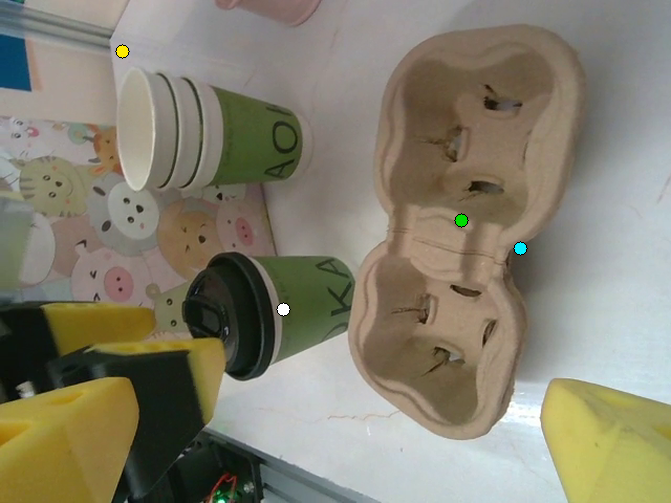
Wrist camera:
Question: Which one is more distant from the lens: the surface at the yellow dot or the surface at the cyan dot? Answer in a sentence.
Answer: Between the surface at the cyan dot and the surface at the yellow dot, the one that lies farther from the camera is the surface at the yellow dot.

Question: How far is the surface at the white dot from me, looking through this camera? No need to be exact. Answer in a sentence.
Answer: From the lens, the surface at the white dot is about 267 millimeters away.

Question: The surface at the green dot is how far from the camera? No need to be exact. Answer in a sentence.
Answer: The camera is separated from the surface at the green dot by 210 millimeters.

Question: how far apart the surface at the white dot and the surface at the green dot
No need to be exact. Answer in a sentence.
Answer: A string stretched from the surface at the white dot to the surface at the green dot would measure 125 millimeters.

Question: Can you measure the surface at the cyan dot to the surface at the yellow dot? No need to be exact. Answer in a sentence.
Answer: The real-world distance between the surface at the cyan dot and the surface at the yellow dot is approximately 797 millimeters.

